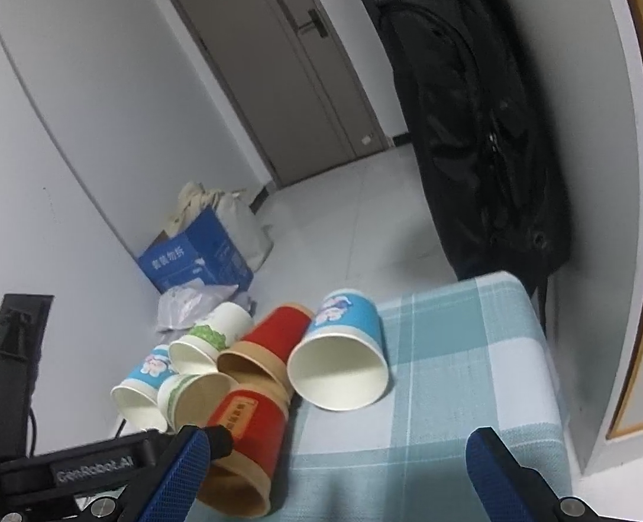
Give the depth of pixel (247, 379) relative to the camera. That's 284mm.
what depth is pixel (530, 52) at It's about 276mm away.
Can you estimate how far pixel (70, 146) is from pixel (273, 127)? I'd say 1428mm.
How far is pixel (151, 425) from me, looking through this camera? Roughly 326mm from the viewpoint.
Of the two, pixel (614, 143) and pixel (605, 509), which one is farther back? That would be pixel (605, 509).
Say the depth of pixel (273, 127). 2318mm.
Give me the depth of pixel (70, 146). 1100mm, roughly.
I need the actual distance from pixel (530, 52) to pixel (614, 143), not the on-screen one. I get 146mm.
